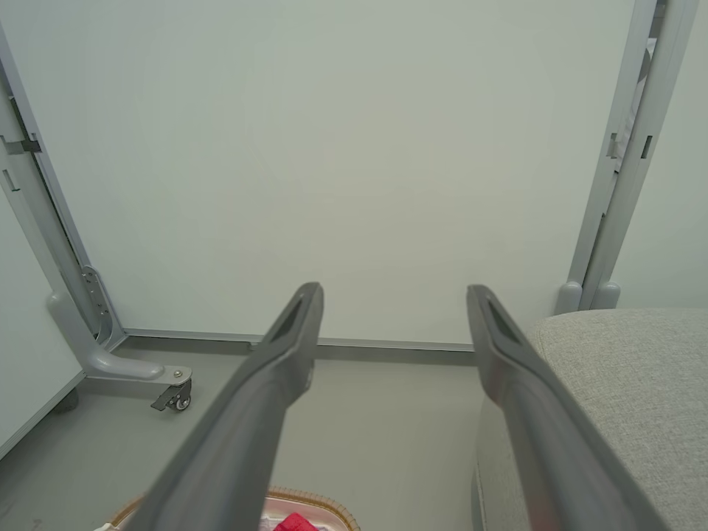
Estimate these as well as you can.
Q: Tell me which of the spot at x=373, y=174 and the spot at x=147, y=232 is more distant from the lens.
A: My answer is the spot at x=147, y=232.
Q: Tell me how far into the scene the spot at x=29, y=328 sits, measured from the camera. In mm, please.
A: I'd estimate 630 mm.
Q: closer one? the spot at x=497, y=446 / the spot at x=186, y=136
A: It's the spot at x=497, y=446.
Q: Estimate the distance that separates the spot at x=18, y=228 and the spot at x=373, y=174. In mm, please.
A: Roughly 585 mm.
Q: Looking at this photo, what's the depth of the spot at x=35, y=512? In mm, please.
A: Close to 576 mm.
Q: Camera distance of the spot at x=18, y=228? In mm, please.
A: Depth: 606 mm.
Q: In three-dimensional space, how far apart are the spot at x=35, y=512 and the spot at x=29, y=328? In mm, please.
A: 293 mm or so.
